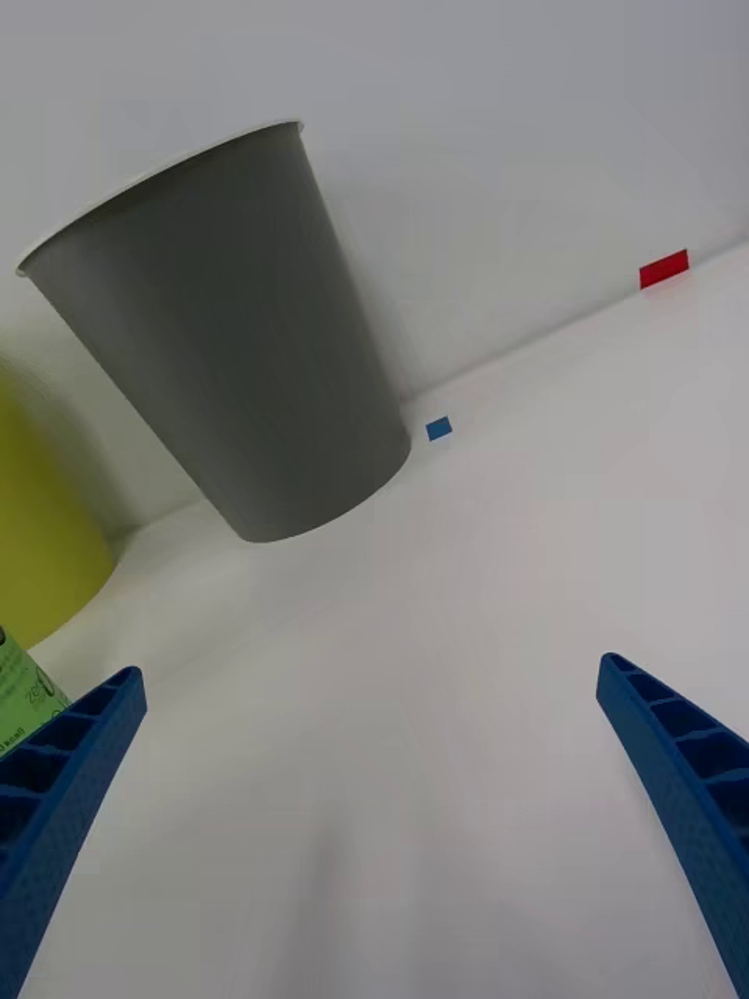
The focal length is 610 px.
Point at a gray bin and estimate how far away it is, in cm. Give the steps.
Location: (252, 359)
Edge pixels: (145, 176), (350, 508)
Span in pixels = sqrt((350 - 145)**2 + (508 - 176)**2) = 390 px
Actual span ~ 22.8 cm
Distance = focal length * actual span / span in pixels = 610 * 22.8 / 390 = 35.7 cm
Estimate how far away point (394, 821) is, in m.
0.199
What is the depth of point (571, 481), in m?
0.328
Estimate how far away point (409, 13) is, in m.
0.451
